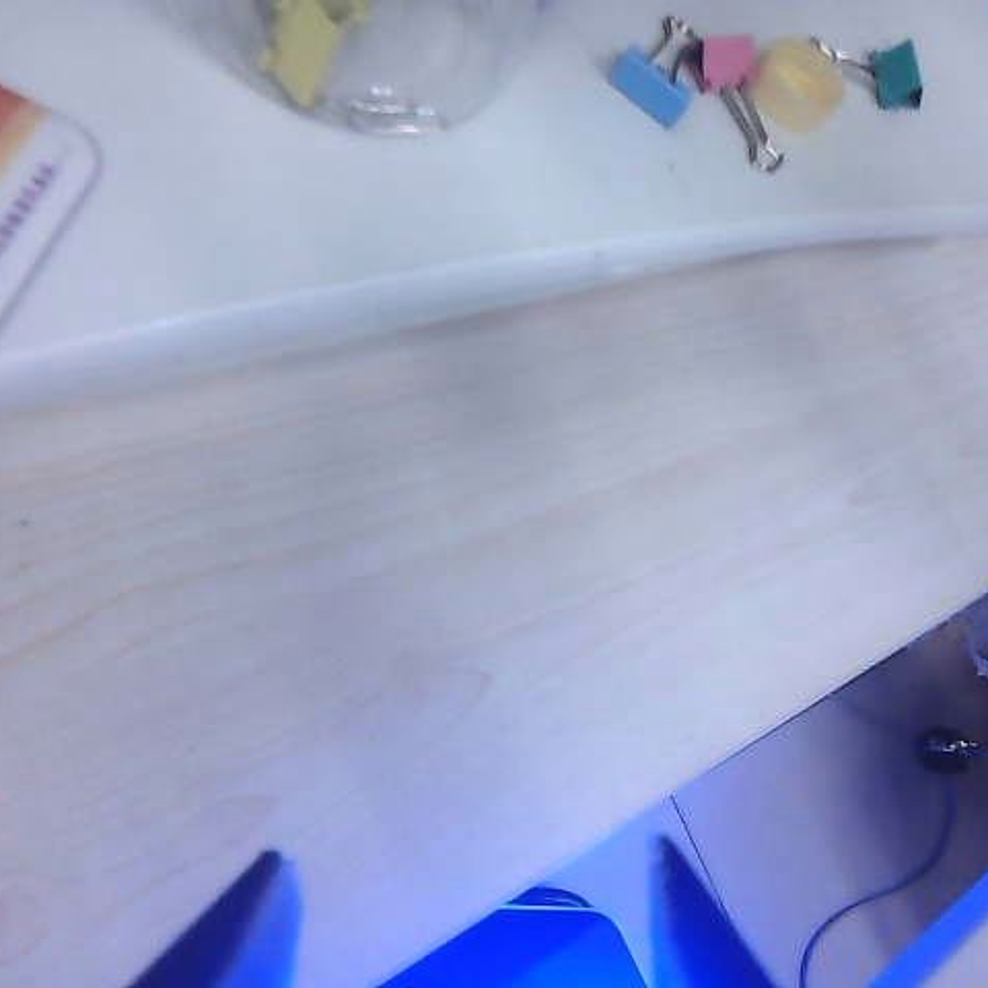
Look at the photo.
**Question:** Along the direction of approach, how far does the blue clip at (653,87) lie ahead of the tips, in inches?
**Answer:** 10.2 in

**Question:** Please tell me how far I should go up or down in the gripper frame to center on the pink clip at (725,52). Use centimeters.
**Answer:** Up: 5.7 cm

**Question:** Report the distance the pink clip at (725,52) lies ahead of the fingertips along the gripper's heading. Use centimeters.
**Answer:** 28.9 cm

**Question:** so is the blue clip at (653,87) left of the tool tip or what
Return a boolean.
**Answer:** False

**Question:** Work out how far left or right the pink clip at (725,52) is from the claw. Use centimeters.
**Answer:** Right: 6.2 cm

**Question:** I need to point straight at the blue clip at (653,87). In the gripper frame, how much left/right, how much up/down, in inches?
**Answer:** Right: 1.4 in, up: 1.9 in

